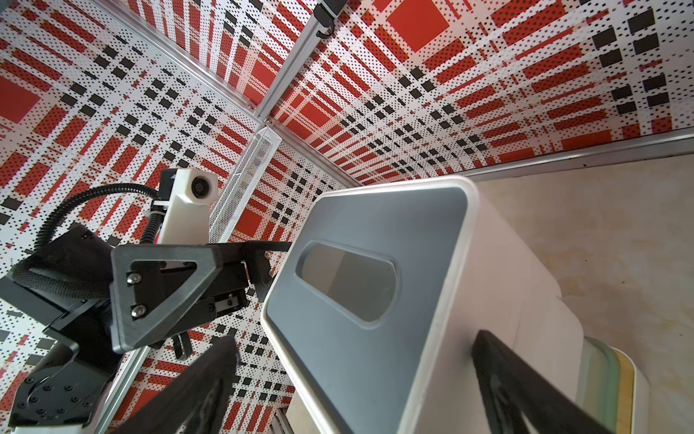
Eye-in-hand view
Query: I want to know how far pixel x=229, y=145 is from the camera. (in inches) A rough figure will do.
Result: Looks like 28 in.
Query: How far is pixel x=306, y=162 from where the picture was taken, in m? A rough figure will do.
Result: The depth is 0.84 m.
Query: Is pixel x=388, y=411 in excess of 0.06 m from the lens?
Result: Yep
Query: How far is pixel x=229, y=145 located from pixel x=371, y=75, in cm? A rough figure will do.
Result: Looks like 46 cm.
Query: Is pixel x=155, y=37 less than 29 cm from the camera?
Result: Nope
